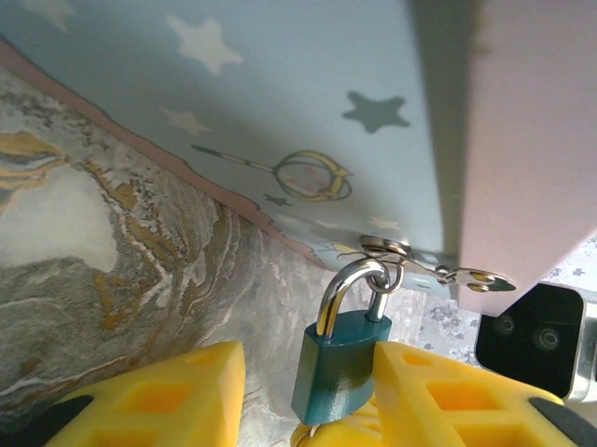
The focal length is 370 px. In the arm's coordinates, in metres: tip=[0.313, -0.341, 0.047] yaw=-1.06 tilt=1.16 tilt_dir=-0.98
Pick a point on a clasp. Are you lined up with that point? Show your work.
Clasp: at (384, 250)
Going straight down, the gripper lands at: (211, 329)
Offset right in the picture ≈ 0.023 m
Offset up in the picture ≈ 0.024 m
Picture right, in the arm's axes = (cos(yaw), sin(yaw)) = (cos(-1.06), sin(-1.06)) = (0.489, -0.872)
Picture up, in the arm's axes = (-sin(yaw), cos(yaw)) = (0.872, 0.489)
Move = offset right × picture right + offset up × picture up = 0.023 × (0.489, -0.872) + 0.024 × (0.872, 0.489) = (0.032, -0.008) m
Target = tip + move = (0.313, -0.341) + (0.032, -0.008) = (0.345, -0.349) m
Length of the move = √(0.032² + (-0.008)²) = 0.033 m
Lined up (within 0.02 m)? 0.033 ≥ 0.02, so no
